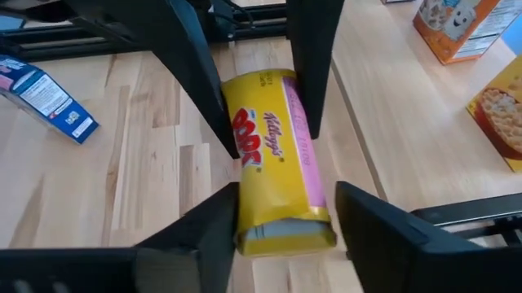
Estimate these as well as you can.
Q: Which way should you move, and how far in each direction, so you point directly at the blue cereal box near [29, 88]? I need it in inches.
A: left 11.3, then up 0.5
Q: How much distance separates the camera from the blue cereal box? I need it in inches. Digits only.
A: 12.0
